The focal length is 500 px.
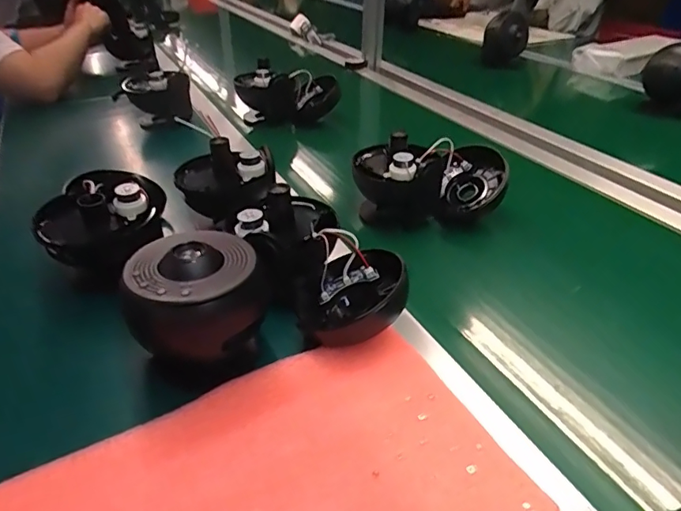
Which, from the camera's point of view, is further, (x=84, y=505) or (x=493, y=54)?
(x=493, y=54)

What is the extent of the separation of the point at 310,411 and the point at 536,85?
5.350ft

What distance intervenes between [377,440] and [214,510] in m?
0.12

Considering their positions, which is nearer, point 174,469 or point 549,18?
point 174,469

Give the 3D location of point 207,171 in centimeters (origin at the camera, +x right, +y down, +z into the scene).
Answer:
(-16.7, -10.6, 62.4)

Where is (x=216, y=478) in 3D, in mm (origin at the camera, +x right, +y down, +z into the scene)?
(-87, 156, 346)

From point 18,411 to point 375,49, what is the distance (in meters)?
1.02

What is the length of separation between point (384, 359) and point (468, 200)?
301 millimetres

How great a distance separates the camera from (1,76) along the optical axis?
1.06 metres

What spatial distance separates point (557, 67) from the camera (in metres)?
1.67

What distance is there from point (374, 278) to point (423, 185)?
6.25 inches

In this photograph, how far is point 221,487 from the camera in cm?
34.2

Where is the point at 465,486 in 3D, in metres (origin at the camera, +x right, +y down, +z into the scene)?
(0.086, 0.158, 0.341)

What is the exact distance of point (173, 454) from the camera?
36.2 centimetres

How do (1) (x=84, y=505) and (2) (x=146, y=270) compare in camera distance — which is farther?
(2) (x=146, y=270)

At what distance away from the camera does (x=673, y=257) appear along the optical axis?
654mm

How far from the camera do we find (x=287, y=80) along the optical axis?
0.87m

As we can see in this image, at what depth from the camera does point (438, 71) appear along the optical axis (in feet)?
4.83

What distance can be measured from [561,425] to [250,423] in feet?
0.82

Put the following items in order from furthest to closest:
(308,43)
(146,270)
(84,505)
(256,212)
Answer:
(308,43)
(256,212)
(146,270)
(84,505)

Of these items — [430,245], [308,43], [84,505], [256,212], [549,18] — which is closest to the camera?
[84,505]

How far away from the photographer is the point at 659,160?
1.06 m

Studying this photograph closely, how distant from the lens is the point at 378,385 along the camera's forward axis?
0.41m
